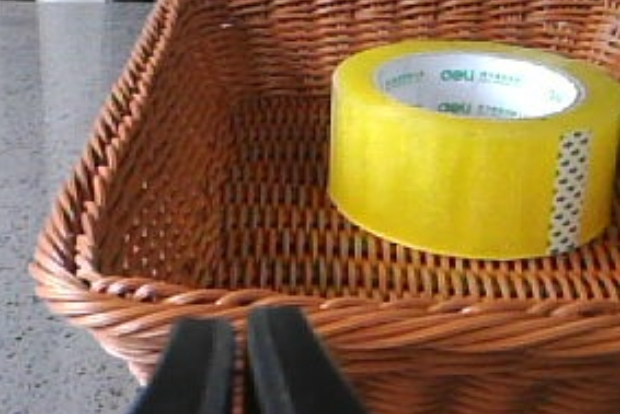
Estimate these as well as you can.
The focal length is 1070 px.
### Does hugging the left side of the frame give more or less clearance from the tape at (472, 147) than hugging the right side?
more

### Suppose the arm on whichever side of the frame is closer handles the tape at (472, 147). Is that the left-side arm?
no

